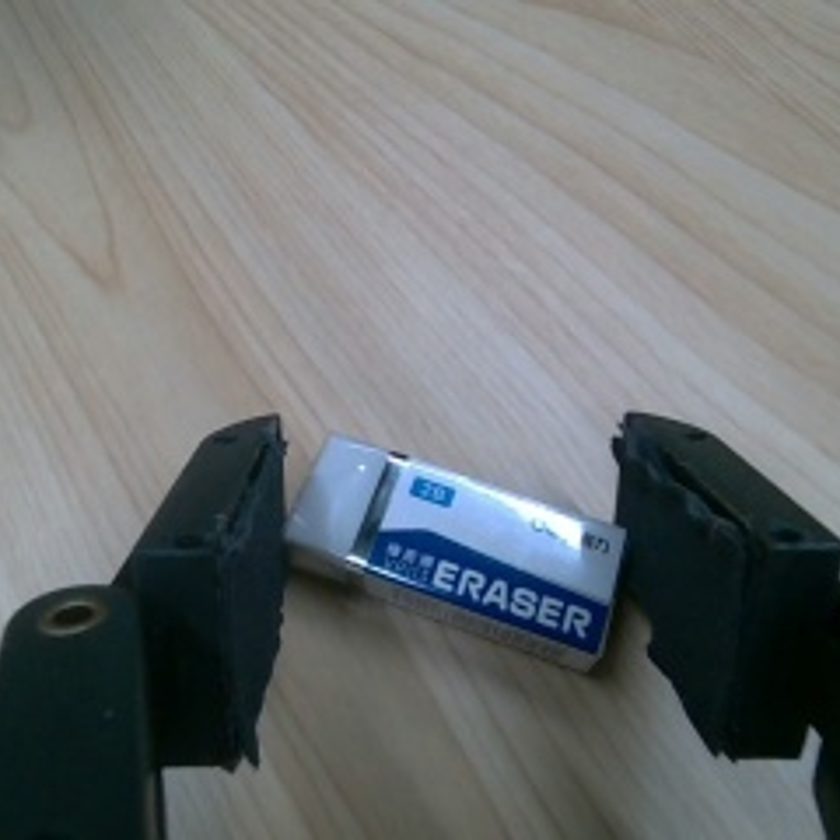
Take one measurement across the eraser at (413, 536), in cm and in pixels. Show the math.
True size ≈ 3.7 cm
Edges: (298, 497), (613, 604)
Size in the image = √((613 − 298)² + (604 − 497)²) = 333 px
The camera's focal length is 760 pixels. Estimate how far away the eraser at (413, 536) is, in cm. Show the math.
Distance from the camera = focal length × true size / size in the image = 760 × 3.7 / 333 = 8.4 cm
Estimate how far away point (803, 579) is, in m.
0.065
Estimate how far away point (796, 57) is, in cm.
16.7
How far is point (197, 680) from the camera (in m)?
0.069
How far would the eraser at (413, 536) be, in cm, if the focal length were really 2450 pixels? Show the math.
Distance from the camera = focal length × true size / size in the image = 2450 × 3.7 / 333 = 27.2 cm
